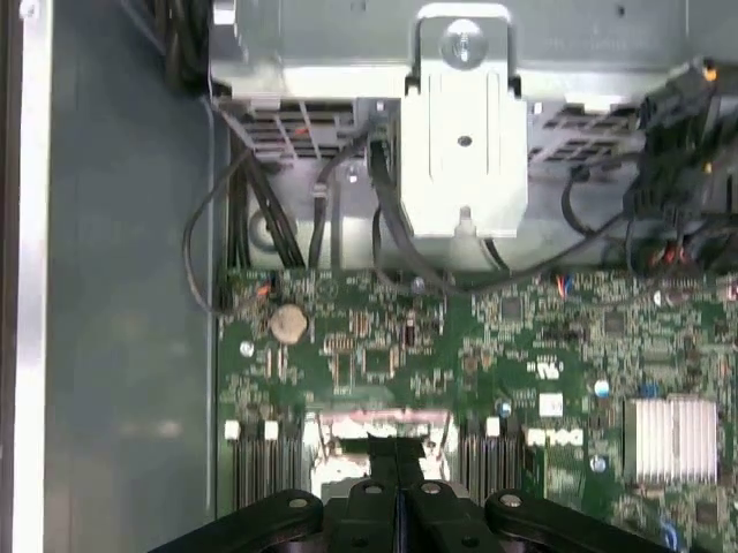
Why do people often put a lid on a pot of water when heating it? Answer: A lid keeps the heat in, so the water boils sooner.
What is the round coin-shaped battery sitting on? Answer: It is sitting on the green circuit board.
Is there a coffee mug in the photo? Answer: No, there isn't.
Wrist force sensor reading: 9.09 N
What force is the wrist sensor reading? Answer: The wrist sensor reads 9.09 N.
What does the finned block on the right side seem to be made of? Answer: It seems to be made of silver-coloured metal.
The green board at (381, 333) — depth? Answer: Approx. 25.6 centimeters
